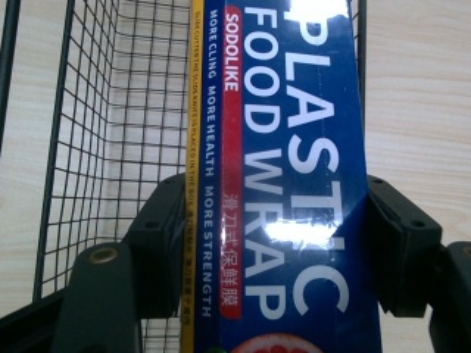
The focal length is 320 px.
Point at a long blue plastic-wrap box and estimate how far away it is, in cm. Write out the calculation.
Location: (289, 169)
Endpoints: (199, 176), (365, 176)
Size in pixels = 365 - 199 = 166 px
Actual size ≈ 4.5 cm
Distance from the camera = focal length × actual size / size in pixels = 320 × 4.5 / 166 = 8.7 cm
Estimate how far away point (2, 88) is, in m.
0.102
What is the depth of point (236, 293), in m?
0.077
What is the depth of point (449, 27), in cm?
26.0
